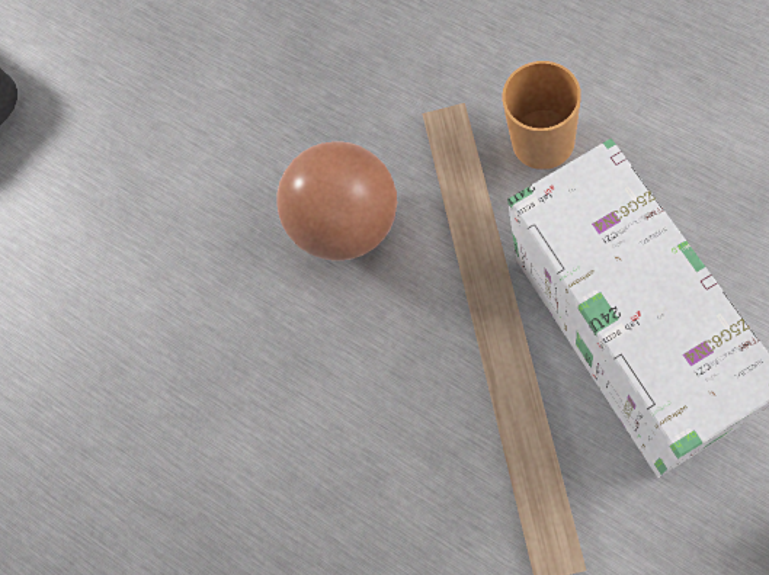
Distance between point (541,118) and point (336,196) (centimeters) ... 12
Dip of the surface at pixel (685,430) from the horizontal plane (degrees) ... 0
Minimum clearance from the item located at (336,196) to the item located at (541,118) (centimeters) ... 6
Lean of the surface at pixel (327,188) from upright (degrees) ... 80
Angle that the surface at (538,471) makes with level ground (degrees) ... 0
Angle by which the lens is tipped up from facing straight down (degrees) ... 19
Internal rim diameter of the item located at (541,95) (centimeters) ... 3
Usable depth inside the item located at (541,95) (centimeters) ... 4
